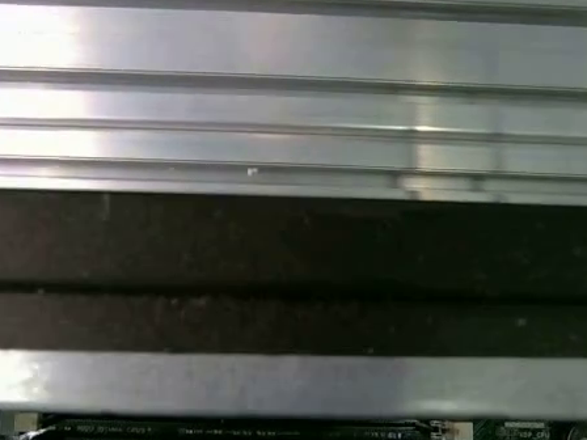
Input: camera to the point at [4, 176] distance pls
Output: 21.4cm
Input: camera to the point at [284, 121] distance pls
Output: 23.4cm
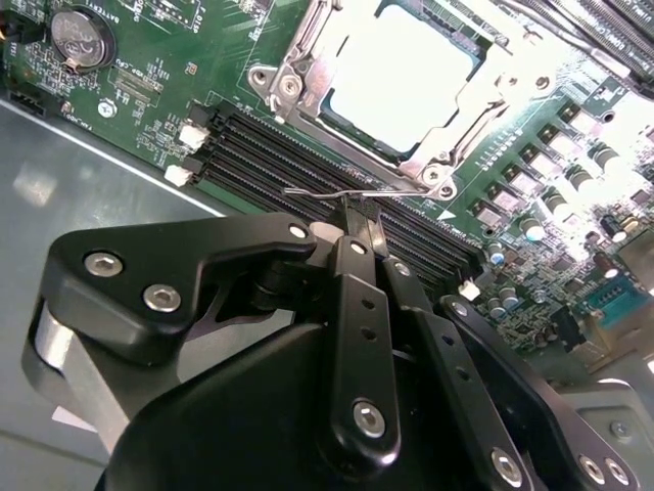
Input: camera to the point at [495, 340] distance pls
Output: 11.4cm
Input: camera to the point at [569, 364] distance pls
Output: 21.3cm
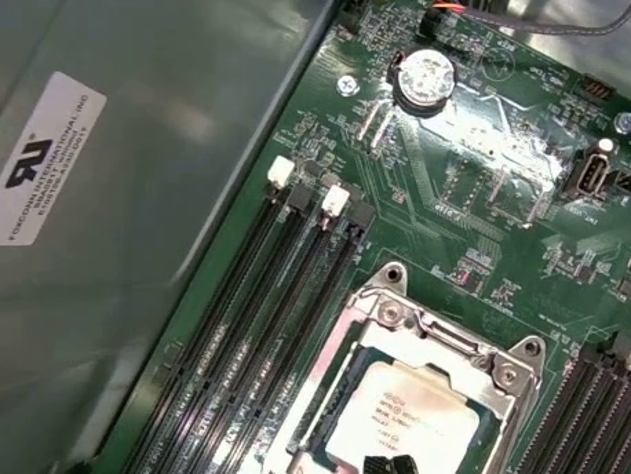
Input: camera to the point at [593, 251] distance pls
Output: 18.8cm
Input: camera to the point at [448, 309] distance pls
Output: 19.1cm
